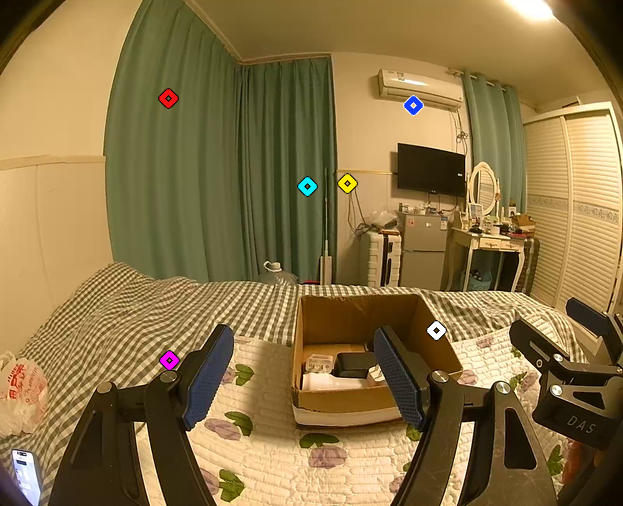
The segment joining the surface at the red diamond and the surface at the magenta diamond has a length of 138 centimeters.
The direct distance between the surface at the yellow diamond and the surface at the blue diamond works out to 110 centimeters.
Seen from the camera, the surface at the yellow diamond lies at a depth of 209 centimeters.
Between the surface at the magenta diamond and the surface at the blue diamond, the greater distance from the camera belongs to the surface at the blue diamond.
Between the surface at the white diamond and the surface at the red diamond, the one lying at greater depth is the surface at the red diamond.
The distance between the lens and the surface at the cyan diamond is 219 centimeters.
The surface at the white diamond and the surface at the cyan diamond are 206 centimeters apart.
